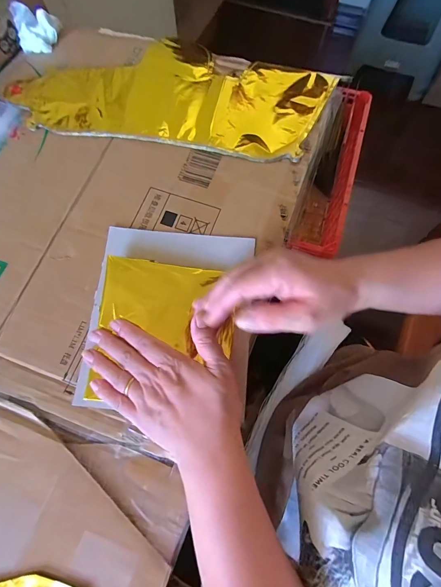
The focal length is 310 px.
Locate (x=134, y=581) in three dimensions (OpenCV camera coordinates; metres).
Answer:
(-0.070, 0.233, 0.247)

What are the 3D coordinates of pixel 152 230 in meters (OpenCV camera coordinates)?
(-0.078, -0.071, 0.358)

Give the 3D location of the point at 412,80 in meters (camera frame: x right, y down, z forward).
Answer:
(0.881, -0.979, 1.499)

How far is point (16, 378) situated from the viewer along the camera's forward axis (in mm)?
302

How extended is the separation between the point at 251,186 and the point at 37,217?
0.256 metres

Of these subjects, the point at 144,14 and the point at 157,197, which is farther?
the point at 144,14

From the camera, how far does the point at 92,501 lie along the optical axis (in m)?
0.264

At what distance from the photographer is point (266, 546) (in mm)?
217

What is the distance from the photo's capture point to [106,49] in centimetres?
47.6

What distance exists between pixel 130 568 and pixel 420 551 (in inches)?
8.61

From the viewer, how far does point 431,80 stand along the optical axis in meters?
1.459

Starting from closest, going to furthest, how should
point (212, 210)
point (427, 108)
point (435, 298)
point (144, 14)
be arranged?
1. point (435, 298)
2. point (212, 210)
3. point (144, 14)
4. point (427, 108)

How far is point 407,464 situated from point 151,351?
208 mm

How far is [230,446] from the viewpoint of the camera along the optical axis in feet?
0.780

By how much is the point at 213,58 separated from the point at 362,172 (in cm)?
151.9

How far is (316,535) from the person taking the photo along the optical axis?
22.9 cm

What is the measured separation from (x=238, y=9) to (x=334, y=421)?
2.165m

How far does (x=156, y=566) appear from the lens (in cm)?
25.2

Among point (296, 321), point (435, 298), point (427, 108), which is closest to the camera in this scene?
point (296, 321)

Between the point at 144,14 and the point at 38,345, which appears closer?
the point at 38,345

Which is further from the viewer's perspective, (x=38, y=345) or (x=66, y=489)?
(x=38, y=345)

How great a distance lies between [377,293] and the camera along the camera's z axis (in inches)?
11.04

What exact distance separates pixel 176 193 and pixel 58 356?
0.223m
